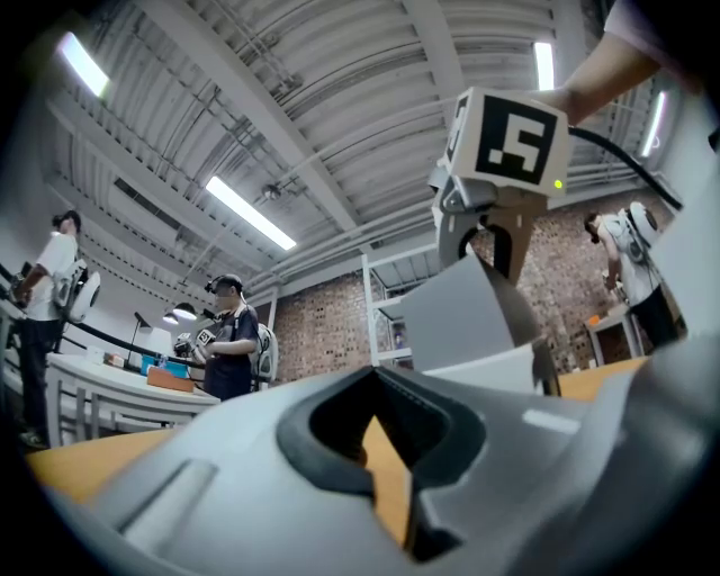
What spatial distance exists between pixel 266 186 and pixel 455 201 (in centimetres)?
163.8

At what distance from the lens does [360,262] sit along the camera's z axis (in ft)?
7.260

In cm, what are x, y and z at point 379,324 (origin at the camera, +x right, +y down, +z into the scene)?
(16.3, 39.5, 178.8)

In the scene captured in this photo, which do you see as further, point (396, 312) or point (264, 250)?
point (264, 250)

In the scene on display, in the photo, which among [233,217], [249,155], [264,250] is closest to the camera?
[249,155]

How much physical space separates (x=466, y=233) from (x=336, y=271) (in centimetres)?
220.1

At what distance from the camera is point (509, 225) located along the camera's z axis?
0.394 feet

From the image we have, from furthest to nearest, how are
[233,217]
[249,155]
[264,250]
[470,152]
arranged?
1. [264,250]
2. [233,217]
3. [249,155]
4. [470,152]

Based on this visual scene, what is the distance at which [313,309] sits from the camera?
2182mm

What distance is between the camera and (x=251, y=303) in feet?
8.693

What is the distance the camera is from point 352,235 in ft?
6.493

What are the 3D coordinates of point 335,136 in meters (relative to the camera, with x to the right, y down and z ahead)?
(-0.266, -1.407, 1.258)

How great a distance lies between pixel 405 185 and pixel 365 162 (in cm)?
53.2

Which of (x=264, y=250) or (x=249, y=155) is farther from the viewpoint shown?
(x=264, y=250)

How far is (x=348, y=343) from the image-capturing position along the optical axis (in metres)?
1.835

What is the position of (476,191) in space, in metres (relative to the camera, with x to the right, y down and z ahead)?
(0.079, -0.068, 0.098)

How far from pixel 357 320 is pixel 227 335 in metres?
1.320

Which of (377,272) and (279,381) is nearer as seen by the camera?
(377,272)

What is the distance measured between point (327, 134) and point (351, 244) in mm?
1190

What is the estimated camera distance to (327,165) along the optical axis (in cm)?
149.9

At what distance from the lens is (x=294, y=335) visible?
213.3cm

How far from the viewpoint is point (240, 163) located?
1.260m

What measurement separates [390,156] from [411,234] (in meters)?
0.974
